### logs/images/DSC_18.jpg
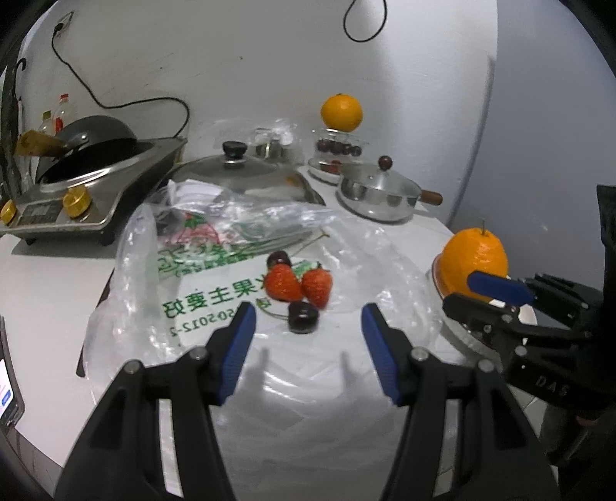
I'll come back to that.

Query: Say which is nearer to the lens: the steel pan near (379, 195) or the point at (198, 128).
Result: the steel pan near (379, 195)
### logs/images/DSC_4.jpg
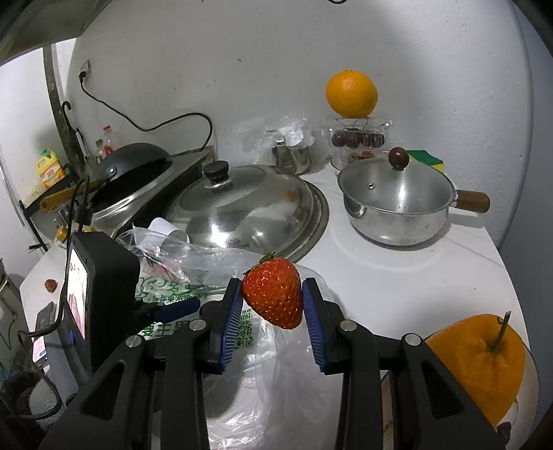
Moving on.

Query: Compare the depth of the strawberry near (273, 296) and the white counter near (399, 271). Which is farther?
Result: the white counter
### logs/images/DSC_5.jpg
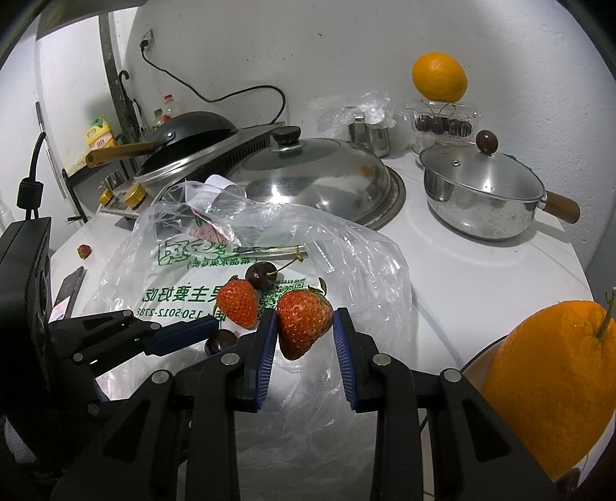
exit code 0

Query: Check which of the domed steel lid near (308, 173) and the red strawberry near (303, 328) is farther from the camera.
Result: the domed steel lid
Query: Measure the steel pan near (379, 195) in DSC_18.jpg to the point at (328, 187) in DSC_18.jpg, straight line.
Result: 17.3 centimeters
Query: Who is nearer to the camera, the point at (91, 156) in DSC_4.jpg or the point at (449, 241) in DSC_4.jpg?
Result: the point at (449, 241) in DSC_4.jpg
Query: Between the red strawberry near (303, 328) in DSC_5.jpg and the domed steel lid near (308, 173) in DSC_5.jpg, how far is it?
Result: 21.7 centimeters
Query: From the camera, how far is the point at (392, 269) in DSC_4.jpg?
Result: 22.6 centimeters
